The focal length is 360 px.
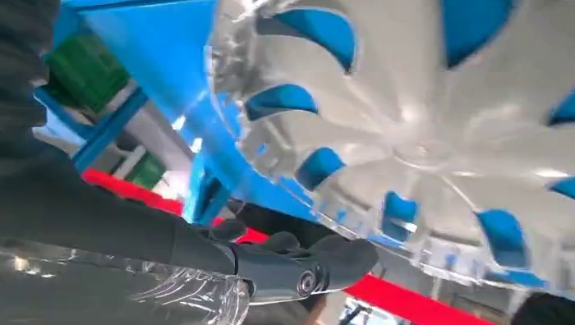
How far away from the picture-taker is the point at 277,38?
0.242 m

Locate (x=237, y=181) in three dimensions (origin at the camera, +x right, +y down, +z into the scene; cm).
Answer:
(-7.2, 2.8, 51.9)

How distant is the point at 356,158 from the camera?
313mm

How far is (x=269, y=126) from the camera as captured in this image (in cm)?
32.4

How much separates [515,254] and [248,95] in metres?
0.270

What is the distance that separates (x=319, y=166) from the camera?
36.6 cm

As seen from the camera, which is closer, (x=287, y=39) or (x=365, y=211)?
(x=287, y=39)

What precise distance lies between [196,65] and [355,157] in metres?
0.167

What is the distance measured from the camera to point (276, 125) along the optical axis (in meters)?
0.326

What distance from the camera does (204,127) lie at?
42.3 cm

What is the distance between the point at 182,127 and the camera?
1.473ft

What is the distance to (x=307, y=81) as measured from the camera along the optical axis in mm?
262

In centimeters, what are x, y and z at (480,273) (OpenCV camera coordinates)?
(17.9, 10.3, 33.1)

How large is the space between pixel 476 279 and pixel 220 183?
360mm

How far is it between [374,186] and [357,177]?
0.017 m

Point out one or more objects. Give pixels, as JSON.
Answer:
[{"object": "wheel cover", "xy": [446, 119]}]

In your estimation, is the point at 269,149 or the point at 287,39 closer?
the point at 287,39
